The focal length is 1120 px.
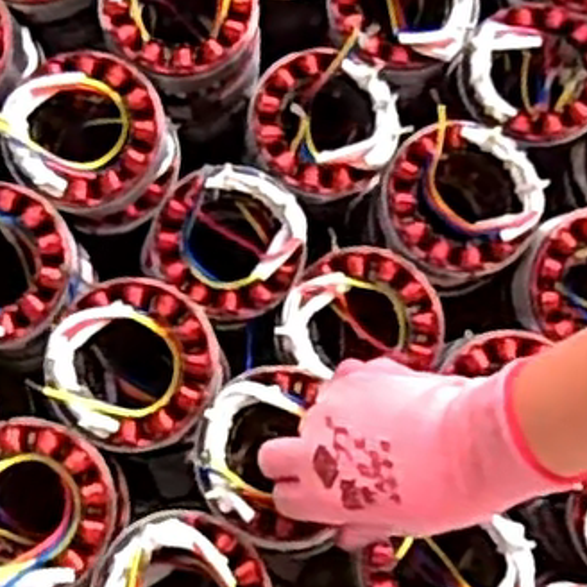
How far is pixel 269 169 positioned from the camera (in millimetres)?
647

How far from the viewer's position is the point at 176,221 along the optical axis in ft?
2.095

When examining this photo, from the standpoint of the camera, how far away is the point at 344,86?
2.247 ft

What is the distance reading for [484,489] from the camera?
49.2cm

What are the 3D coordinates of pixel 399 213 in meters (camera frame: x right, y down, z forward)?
(0.059, -0.045, 0.639)

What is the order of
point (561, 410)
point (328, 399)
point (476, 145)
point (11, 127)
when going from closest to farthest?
point (561, 410)
point (328, 399)
point (11, 127)
point (476, 145)

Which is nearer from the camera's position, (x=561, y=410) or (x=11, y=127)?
(x=561, y=410)

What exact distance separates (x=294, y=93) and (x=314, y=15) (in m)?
0.111

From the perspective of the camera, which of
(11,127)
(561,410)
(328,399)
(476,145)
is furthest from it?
(476,145)

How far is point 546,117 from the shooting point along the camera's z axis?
659mm

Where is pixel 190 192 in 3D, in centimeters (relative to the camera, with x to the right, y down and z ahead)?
(-5.9, -5.8, 63.6)

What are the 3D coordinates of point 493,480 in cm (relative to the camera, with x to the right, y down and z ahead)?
(8.4, 7.9, 49.0)

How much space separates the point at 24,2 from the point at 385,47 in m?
0.212

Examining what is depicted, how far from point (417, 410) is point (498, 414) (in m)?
0.041

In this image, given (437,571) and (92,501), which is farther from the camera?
(437,571)

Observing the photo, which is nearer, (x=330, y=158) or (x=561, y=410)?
(x=561, y=410)

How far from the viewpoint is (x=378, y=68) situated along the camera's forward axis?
2.142ft

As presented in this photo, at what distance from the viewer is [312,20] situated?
2.429 feet

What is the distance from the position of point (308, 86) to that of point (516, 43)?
124 millimetres

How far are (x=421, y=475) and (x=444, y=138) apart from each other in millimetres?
226

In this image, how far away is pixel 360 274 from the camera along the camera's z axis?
628mm

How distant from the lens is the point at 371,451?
19.85 inches

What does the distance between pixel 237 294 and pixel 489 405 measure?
198mm
